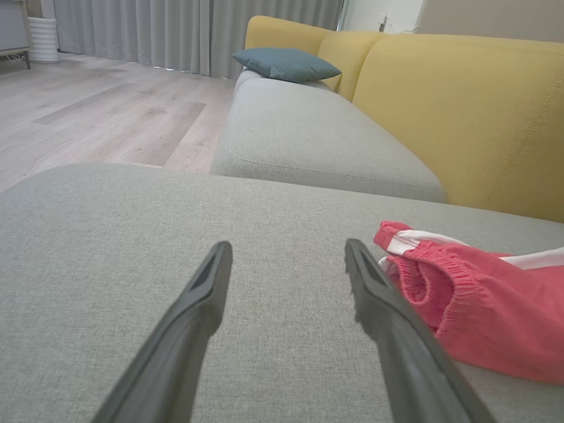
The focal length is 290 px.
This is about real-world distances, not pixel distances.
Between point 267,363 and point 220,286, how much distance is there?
0.132 metres

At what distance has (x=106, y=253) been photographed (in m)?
0.255

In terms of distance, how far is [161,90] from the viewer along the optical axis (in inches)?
94.57

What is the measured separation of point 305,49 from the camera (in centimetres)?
258.2

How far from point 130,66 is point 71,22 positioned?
2.564ft

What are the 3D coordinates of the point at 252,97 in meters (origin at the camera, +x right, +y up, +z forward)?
(-0.106, 0.410, 1.054)

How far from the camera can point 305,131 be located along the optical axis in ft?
2.401

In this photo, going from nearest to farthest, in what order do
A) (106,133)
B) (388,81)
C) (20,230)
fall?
(20,230) < (388,81) < (106,133)

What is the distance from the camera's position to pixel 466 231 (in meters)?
0.396

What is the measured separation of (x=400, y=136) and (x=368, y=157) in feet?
1.334

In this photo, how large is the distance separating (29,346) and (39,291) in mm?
50

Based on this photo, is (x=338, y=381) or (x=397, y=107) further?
(x=397, y=107)

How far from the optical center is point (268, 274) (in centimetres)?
26.0

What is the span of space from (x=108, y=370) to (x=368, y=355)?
0.176m

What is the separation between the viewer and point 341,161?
0.654 m

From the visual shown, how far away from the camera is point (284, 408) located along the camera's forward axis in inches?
6.73

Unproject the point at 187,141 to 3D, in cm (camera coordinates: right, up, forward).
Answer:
(-50.2, 37.2, 154.4)

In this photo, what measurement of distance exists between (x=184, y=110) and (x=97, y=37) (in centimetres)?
213.6

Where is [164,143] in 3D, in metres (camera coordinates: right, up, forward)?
(-0.588, 0.340, 1.461)

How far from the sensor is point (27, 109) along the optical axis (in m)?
1.540

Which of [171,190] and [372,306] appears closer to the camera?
[372,306]

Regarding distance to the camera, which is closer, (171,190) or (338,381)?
(338,381)

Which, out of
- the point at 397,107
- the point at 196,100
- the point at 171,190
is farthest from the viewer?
the point at 196,100
